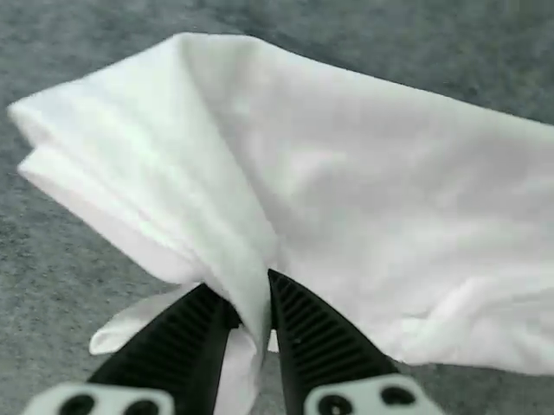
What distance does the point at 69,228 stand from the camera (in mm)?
189

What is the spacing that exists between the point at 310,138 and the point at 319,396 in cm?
10.8

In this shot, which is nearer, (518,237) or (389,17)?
(389,17)

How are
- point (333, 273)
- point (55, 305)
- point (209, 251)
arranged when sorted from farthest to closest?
1. point (55, 305)
2. point (333, 273)
3. point (209, 251)

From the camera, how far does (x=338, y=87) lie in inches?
5.84

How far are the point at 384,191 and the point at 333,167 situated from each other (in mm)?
26

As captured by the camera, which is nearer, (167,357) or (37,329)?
(167,357)

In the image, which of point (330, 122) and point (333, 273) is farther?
point (333, 273)

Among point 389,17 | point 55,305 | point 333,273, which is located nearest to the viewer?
point 389,17

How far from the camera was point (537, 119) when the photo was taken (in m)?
0.162

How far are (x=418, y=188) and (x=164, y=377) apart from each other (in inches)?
5.10

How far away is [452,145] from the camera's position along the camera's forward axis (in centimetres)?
15.7

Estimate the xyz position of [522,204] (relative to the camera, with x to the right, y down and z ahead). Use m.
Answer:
(0.109, 0.000, 0.170)

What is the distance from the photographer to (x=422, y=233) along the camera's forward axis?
0.589 feet

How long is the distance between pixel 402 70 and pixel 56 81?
0.446 feet

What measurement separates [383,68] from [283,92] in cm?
4.0

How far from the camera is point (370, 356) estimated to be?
0.084 m

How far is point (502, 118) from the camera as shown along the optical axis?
6.09 inches

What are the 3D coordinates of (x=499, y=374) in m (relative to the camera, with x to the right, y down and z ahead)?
(0.141, 0.105, 0.240)

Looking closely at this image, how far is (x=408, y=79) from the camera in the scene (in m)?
0.155

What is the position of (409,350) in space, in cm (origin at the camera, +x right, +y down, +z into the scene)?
(7.2, 7.5, 20.2)

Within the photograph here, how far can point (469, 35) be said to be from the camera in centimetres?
14.8
